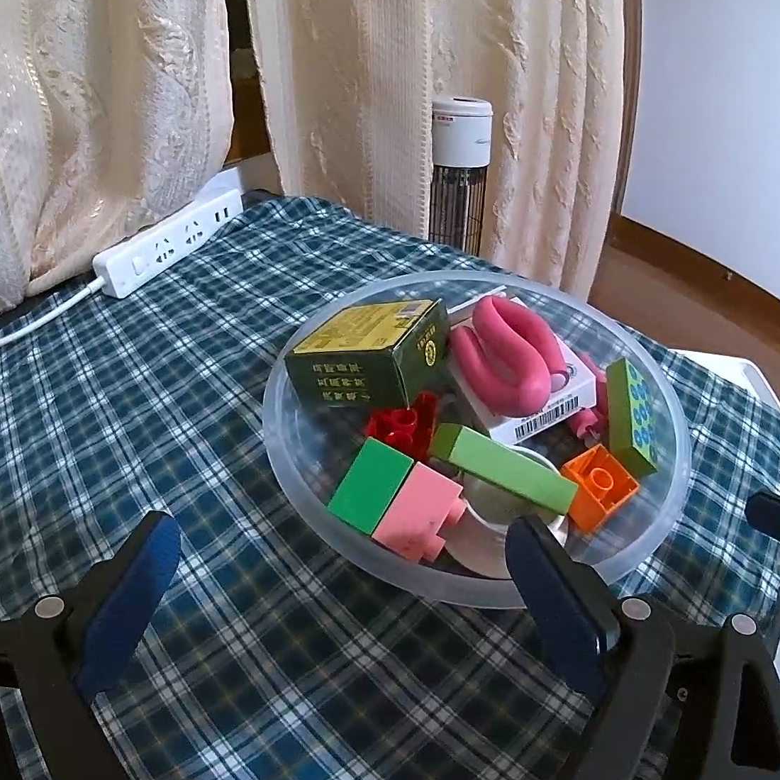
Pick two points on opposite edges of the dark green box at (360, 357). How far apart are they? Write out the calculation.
True size ~ 8.2 cm
Edges: (286, 364), (445, 350)
Apparent size = sqrt((445 - 286)**2 + (364 - 350)**2) = 160 px
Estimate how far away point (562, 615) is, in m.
0.073
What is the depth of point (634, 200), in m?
1.856
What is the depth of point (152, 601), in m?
0.086
